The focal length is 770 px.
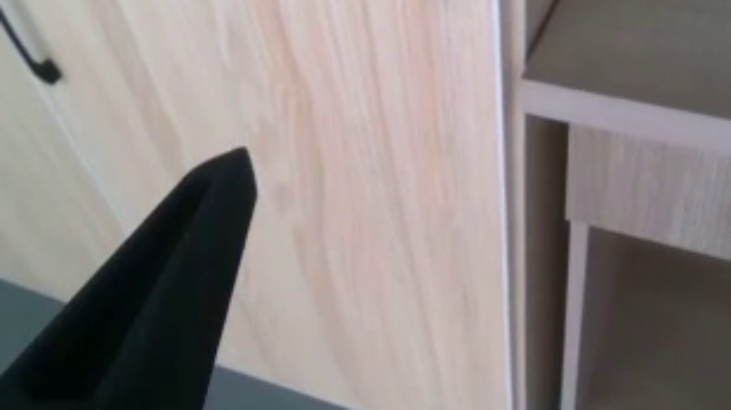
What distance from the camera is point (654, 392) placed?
2.864ft

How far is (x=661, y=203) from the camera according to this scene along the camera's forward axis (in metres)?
0.495

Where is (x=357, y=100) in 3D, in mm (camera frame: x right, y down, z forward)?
(-3, -72, 534)

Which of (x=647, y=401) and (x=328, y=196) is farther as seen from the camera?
(x=647, y=401)

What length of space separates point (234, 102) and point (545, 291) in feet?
1.054

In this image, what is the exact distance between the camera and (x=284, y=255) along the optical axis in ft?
2.424

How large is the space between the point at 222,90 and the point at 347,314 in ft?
0.927

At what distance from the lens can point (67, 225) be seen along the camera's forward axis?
2.969 feet

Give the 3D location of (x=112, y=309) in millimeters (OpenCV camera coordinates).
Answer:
(-31, 13, 99)

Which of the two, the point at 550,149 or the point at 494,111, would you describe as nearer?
the point at 494,111

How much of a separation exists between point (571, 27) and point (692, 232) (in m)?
0.161

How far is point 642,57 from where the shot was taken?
1.489ft

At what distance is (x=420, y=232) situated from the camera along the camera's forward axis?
0.618 meters

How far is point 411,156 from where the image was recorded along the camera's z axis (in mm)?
556

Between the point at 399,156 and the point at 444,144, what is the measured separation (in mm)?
44

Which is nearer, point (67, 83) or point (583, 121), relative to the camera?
point (583, 121)

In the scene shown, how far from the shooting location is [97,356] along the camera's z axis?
9.6 centimetres

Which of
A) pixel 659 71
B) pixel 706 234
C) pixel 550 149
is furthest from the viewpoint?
pixel 550 149

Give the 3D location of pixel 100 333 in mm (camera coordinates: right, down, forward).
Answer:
(-31, 15, 96)

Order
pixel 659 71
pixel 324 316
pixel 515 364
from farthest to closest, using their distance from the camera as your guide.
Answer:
1. pixel 324 316
2. pixel 515 364
3. pixel 659 71

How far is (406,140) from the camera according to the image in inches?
21.41

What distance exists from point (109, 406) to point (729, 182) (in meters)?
0.444

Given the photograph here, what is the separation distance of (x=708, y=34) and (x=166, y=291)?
0.446 m
